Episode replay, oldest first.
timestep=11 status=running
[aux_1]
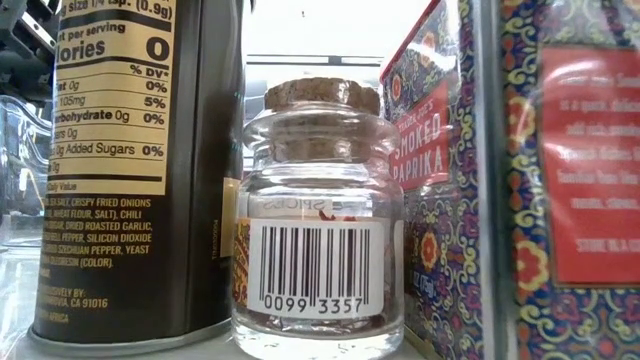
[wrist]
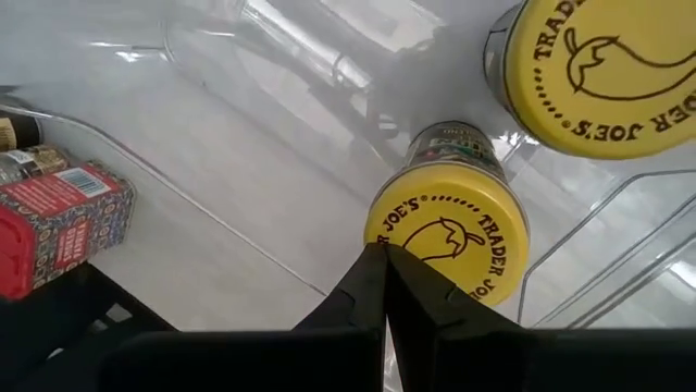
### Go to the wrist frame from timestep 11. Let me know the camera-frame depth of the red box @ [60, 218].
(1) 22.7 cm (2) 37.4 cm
(1)

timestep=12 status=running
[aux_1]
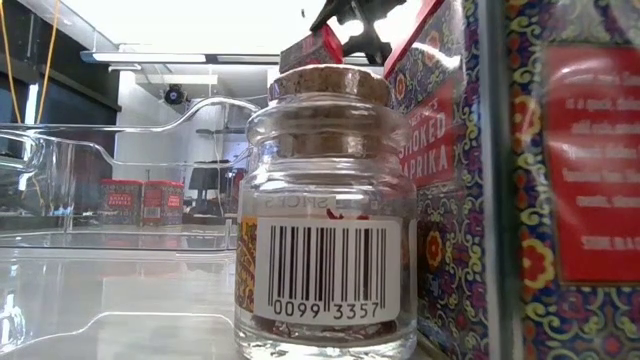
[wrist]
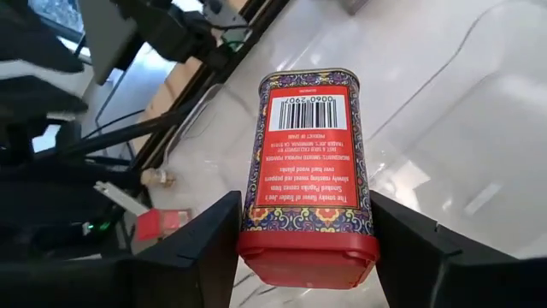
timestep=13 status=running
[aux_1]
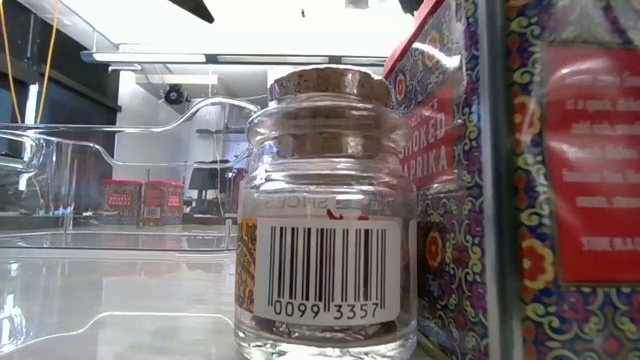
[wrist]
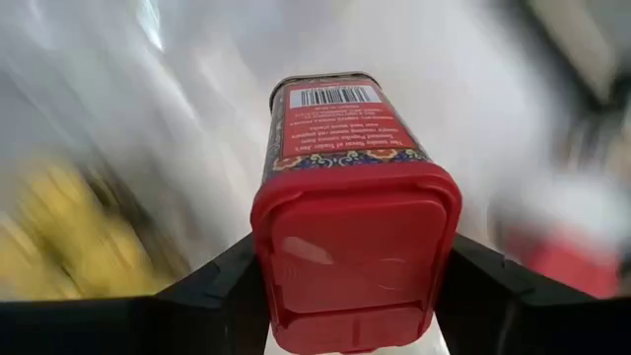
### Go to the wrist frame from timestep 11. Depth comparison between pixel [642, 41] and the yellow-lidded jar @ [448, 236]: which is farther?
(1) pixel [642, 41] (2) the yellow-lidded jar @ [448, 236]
(2)

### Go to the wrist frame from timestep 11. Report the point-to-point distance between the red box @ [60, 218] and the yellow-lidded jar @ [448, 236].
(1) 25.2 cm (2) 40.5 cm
(1)

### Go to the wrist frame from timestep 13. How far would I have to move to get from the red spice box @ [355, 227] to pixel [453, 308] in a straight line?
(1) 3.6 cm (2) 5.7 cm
(1)

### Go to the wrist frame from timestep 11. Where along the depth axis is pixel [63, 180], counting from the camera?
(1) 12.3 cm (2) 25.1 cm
(2)

